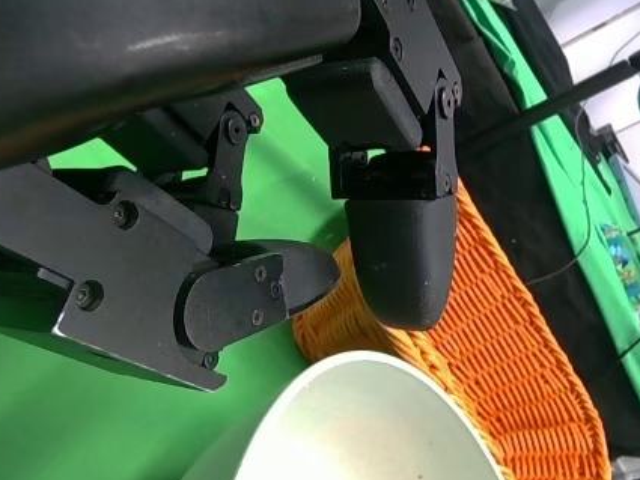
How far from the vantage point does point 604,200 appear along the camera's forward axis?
3.326 ft

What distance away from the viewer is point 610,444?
37.84 inches

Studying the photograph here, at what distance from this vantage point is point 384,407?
0.293 meters

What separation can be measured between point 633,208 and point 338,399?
4.209 ft

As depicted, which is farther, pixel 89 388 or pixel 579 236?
pixel 579 236

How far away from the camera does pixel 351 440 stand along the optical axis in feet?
1.010

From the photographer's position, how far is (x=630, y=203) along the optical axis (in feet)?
4.332

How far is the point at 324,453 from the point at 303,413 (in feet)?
0.126

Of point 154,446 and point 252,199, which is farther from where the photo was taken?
point 252,199

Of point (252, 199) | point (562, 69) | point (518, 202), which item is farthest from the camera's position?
point (562, 69)

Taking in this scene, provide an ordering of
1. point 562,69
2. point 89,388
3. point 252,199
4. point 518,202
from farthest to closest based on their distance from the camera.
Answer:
point 562,69
point 518,202
point 252,199
point 89,388

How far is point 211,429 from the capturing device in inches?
11.11

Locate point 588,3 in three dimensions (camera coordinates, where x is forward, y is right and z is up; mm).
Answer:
(1533, 741, 655)

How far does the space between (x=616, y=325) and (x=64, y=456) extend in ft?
2.743

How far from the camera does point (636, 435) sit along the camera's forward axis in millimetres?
941

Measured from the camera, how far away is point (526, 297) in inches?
17.64

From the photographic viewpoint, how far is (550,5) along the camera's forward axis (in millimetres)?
1382

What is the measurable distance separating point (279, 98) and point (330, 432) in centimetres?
24.5

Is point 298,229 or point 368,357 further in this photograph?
point 298,229

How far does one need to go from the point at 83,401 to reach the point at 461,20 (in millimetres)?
677

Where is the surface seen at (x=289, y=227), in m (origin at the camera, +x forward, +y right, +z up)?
(0.388, -0.019, 0.008)

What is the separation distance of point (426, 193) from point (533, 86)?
840mm

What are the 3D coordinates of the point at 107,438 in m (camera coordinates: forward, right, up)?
(0.244, -0.083, -0.078)
